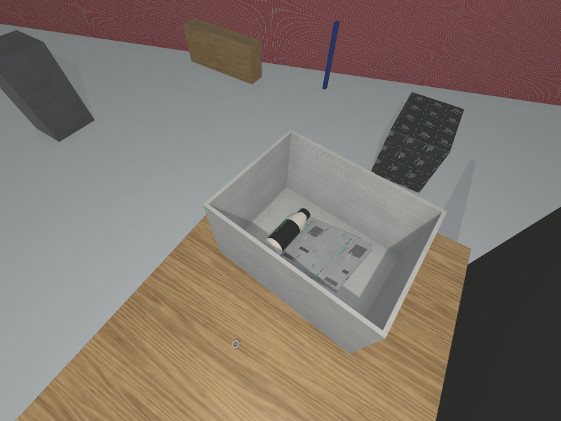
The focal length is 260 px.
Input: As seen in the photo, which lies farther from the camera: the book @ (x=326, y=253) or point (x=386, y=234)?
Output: Point (x=386, y=234).
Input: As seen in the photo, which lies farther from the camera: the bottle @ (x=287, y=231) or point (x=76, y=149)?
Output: Point (x=76, y=149).
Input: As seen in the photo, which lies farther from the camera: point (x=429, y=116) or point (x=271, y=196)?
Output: Point (x=429, y=116).
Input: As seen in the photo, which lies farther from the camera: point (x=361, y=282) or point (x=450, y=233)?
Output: Point (x=450, y=233).
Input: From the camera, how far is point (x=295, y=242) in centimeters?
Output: 61.4 centimeters.
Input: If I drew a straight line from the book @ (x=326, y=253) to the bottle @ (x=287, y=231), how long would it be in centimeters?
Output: 9.8 centimeters.
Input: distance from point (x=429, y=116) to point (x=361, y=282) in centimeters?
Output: 144.9 centimeters.
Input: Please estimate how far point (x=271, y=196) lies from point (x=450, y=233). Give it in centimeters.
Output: 137.0 centimeters.
